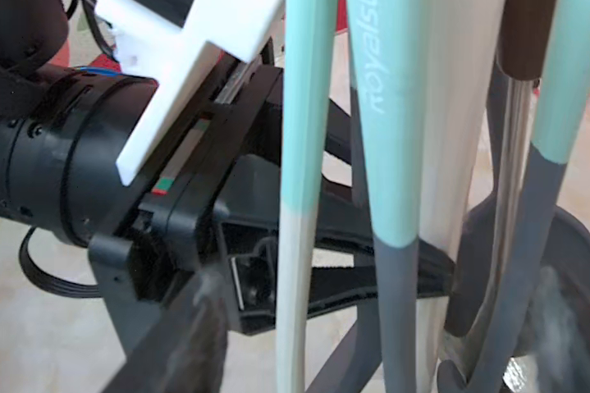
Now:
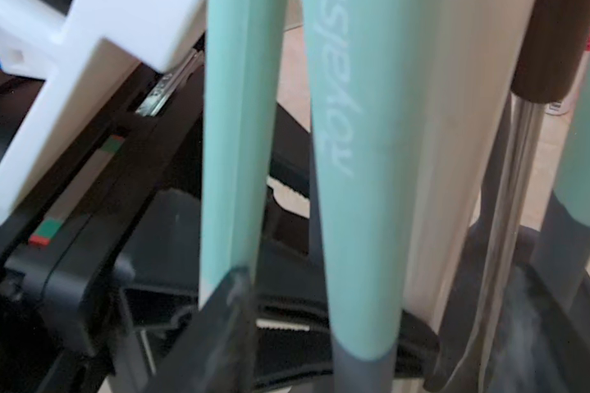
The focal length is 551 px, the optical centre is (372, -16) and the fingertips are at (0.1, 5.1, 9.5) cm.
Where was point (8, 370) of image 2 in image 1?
[144, 282]
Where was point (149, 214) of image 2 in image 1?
[234, 172]
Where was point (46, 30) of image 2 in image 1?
[169, 37]
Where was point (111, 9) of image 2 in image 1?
[213, 21]
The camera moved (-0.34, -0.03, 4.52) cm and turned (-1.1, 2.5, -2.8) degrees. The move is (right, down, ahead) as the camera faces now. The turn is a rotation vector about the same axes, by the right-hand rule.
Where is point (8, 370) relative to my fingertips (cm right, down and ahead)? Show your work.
In image 1: (144, 282)
Lens distortion: small
Corrected for the turn = (144, 282) rotated by (1.1, -2.5, 2.8) degrees = (103, 262)
Parallax in y = 262 - 370 = -108 px
Pixels from centre = 262 - (-16) = 278 px
Depth = (focal length · move down - pixels from centre · move ahead) / parallax = (551 · (-0.03) - 278 · 4.52) / (-108) = (-16.53 - 1256.56) / (-108) = -1273.09 / (-108) = 11.8 cm
Right of the camera ≈ -7.8 cm
Down from the camera ≈ 7.7 cm
Offset = (right, down, depth) - fingertips = (-7.8, 7.7, 11.8) - (0.1, 5.1, 9.5) = (-7.9, 2.6, 2.3) cm
Between the fingers? no
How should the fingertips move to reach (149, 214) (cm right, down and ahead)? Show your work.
In image 1: (234, 172)
Lens distortion: small
Corrected for the turn = (234, 172) rotated by (1.1, -2.5, 2.8) degrees = (200, 155)
Parallax in y = 155 - 214 = -59 px
Pixels from centre = 155 - (-16) = 171 px
Depth = (focal length · move down - pixels from centre · move ahead) / parallax = (551 · (-0.03) - 171 · 4.52) / (-59) = (-16.53 - 772.92) / (-59) = -789.45 / (-59) = 13.4 cm
Right of the camera ≈ -5.4 cm
Down from the camera ≈ 5.2 cm
Offset = (right, down, depth) - fingertips = (-5.4, 5.2, 13.4) - (0.1, 5.1, 9.5) = (-5.5, 0.1, 3.9) cm
Between the fingers? no
